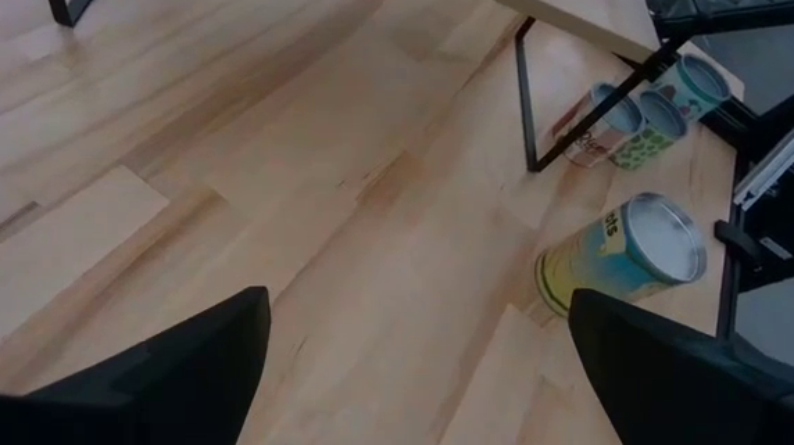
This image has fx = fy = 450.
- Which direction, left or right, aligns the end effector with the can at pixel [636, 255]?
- Right.
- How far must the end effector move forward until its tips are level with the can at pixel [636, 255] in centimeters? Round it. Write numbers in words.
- Seventeen centimetres.
